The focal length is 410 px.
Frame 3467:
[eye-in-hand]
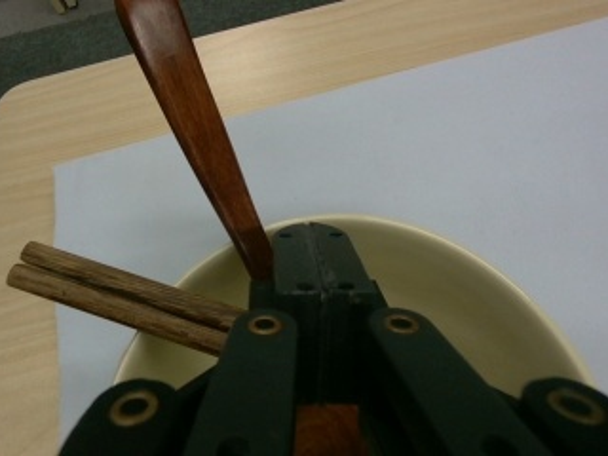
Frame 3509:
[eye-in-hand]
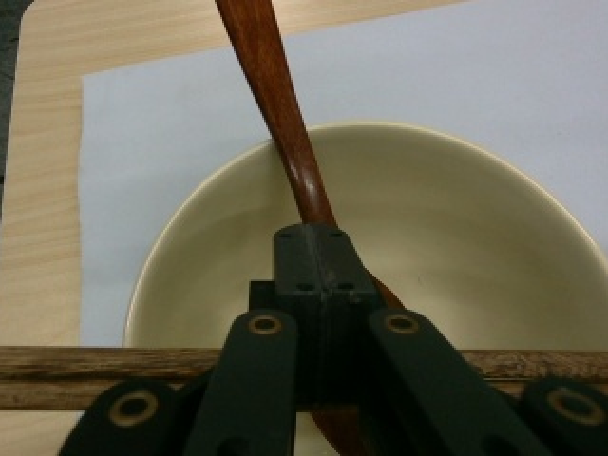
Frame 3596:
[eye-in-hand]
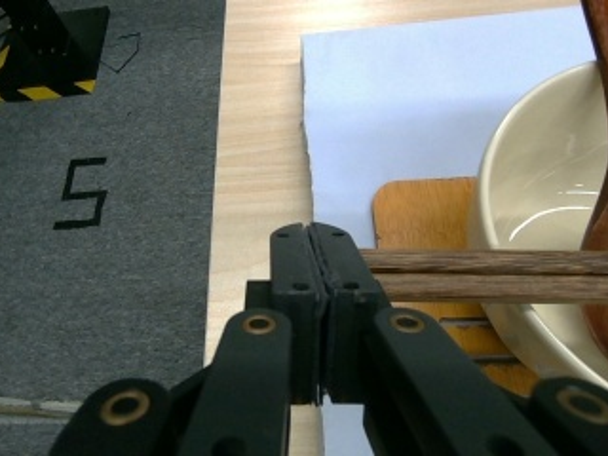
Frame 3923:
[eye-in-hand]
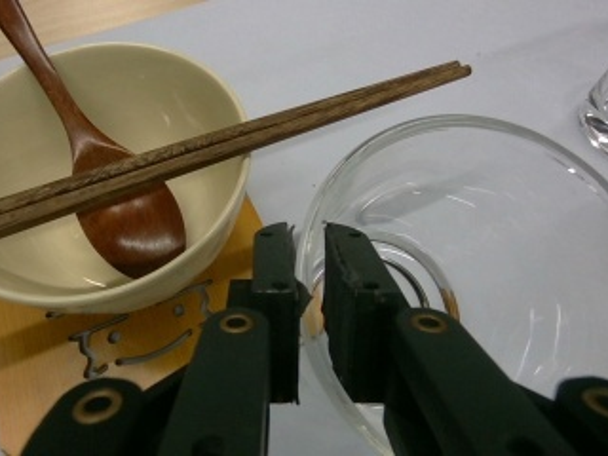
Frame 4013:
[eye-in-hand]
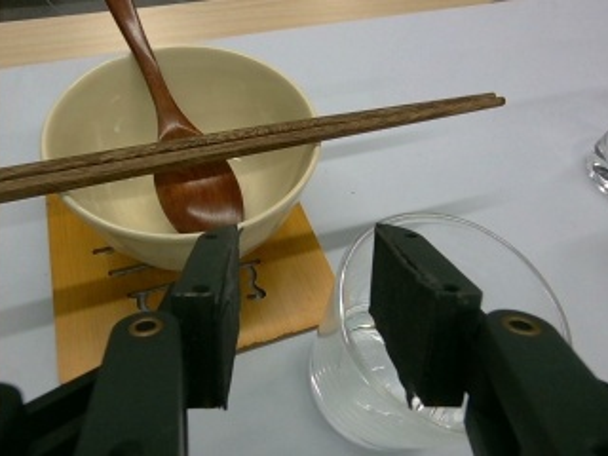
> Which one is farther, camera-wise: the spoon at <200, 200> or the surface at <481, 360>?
spoon at <200, 200>
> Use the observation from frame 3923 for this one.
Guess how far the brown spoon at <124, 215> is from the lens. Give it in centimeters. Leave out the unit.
17.5
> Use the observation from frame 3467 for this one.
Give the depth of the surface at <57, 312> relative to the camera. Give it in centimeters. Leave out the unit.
18.3
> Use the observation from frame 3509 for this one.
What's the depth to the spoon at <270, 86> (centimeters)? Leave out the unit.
11.1
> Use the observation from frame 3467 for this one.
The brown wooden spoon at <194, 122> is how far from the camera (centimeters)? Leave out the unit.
11.1
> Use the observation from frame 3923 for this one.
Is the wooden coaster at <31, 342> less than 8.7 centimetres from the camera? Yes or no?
no
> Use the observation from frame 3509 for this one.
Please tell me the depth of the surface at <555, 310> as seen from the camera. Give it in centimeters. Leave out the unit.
11.8
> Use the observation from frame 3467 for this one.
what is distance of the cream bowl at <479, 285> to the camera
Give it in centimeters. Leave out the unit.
12.0
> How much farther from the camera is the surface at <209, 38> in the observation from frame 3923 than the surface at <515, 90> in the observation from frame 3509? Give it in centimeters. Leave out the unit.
7.6
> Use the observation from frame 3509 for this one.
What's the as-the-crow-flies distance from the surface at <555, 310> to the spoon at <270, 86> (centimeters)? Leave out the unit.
9.9
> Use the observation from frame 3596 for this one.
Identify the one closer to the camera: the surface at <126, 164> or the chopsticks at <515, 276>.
chopsticks at <515, 276>
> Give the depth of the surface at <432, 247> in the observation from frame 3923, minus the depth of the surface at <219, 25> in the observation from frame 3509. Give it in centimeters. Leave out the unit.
-6.2
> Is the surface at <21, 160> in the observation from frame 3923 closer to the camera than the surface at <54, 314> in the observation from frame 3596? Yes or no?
yes
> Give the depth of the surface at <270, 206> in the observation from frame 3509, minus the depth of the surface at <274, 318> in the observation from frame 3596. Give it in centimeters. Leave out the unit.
6.0
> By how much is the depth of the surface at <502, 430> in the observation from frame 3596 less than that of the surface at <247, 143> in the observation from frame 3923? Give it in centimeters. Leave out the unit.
9.9
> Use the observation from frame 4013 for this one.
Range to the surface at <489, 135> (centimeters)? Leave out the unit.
31.1
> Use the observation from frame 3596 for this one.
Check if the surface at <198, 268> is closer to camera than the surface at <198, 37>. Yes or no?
yes
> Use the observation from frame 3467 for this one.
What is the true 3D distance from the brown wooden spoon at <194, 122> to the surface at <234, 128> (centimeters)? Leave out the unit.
12.0
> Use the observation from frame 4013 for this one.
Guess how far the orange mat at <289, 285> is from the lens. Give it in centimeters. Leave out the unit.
21.6
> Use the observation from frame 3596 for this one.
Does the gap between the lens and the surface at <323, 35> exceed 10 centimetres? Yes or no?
yes
